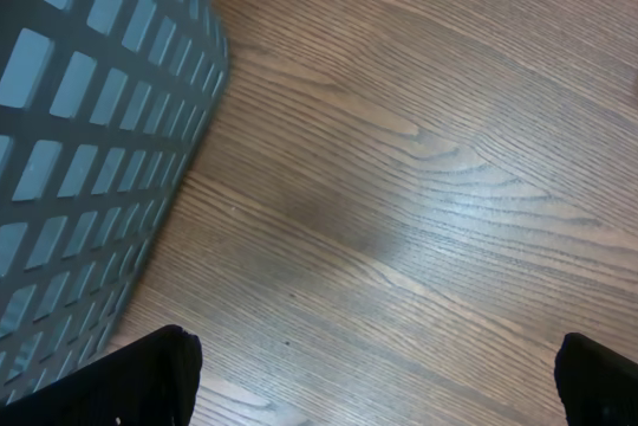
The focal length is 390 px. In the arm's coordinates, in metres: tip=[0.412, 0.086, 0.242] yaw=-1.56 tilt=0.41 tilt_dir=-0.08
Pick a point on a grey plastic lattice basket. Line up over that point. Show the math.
Grey plastic lattice basket: at (110, 65)
Where the gripper would land: (362, 237)
Gap right in the picture ≈ -0.112 m
Gap up in the picture ≈ 0.094 m
Picture right, in the arm's axes = (cos(yaw), sin(yaw)) = (cos(-1.56), sin(-1.56)) = (0.011, -1.000)
Picture up, in the arm's axes = (-sin(yaw), cos(yaw)) = (1.000, 0.011)
Move = gap right × picture right + gap up × picture up = -0.112 × (0.011, -1.000) + 0.094 × (1.000, 0.011) = (0.093, 0.113) m
New position = tip + move = (0.412, 0.086) + (0.093, 0.113) = (0.505, 0.199) m
Distance to move = √(0.093² + 0.113²) = 0.146 m
Lined up before moving (within 0.02 m)? 0.146 ≥ 0.02, so no
